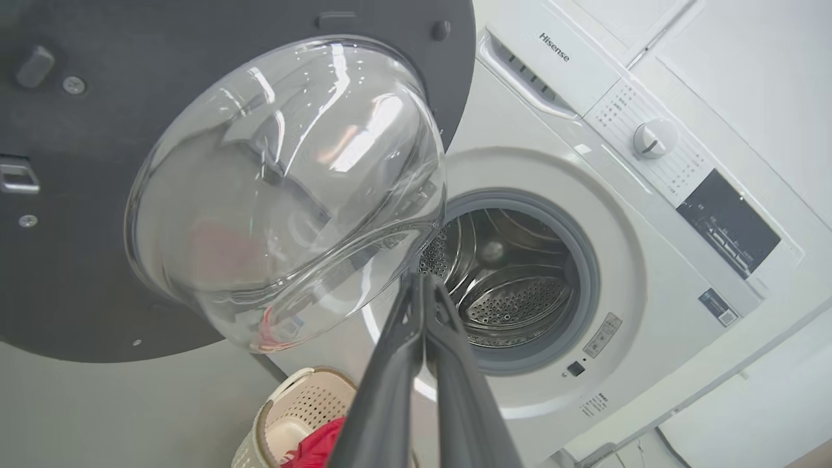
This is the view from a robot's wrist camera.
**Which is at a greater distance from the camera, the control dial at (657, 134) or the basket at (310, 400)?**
The basket.

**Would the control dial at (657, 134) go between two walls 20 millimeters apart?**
No.

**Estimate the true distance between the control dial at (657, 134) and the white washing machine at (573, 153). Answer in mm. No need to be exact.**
Around 102 millimeters.

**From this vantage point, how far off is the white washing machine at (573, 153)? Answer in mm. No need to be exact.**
Around 445 millimeters.

